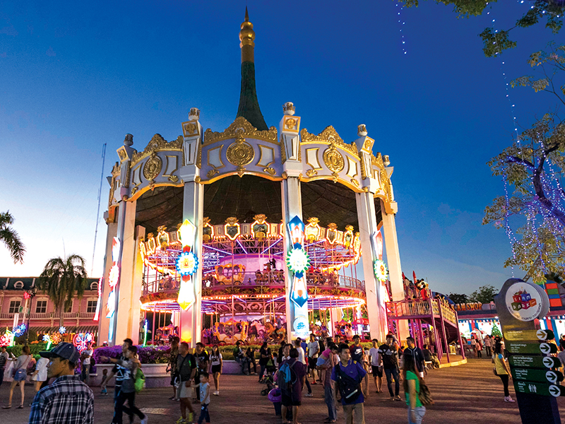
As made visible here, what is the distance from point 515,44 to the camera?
1120 cm

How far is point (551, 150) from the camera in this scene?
16.8 m

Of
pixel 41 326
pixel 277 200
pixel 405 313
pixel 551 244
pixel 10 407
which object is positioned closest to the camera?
pixel 10 407

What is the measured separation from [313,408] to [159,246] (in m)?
19.8

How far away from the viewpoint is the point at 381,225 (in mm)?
32134

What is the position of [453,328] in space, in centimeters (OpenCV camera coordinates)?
(1081, 740, 2642)

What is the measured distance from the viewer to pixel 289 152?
81.6ft

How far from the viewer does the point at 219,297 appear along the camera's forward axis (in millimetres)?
27353

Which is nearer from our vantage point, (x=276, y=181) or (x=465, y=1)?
(x=465, y=1)

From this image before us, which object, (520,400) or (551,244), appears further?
(551,244)

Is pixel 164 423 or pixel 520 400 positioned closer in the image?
pixel 520 400

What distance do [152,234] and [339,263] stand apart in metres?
15.2

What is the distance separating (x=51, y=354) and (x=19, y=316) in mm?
56415

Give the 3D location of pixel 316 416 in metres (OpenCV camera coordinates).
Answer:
(0.74, 4.60, 9.17)

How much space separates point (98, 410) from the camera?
10.0m

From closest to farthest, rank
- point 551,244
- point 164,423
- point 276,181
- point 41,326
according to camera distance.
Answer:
point 164,423 < point 551,244 < point 276,181 < point 41,326

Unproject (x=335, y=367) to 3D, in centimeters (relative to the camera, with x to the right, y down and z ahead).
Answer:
(90, 266, 702)

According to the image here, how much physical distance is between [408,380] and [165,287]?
22.6 meters

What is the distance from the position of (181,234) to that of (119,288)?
5827 mm

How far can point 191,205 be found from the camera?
23.6m

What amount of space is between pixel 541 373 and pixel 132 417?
703 cm

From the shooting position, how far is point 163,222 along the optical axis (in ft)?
111

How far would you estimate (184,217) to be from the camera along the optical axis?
2339 centimetres
